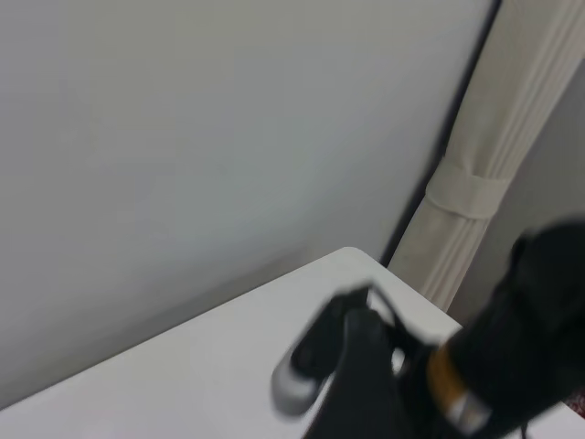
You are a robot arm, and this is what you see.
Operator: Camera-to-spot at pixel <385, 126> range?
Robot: 103.9 cm
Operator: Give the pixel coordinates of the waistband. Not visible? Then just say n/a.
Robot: n/a
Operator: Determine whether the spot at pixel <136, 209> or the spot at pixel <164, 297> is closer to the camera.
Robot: The spot at pixel <136, 209>
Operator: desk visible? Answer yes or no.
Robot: Yes
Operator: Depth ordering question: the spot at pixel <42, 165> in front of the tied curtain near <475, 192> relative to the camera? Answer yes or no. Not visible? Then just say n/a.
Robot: Yes
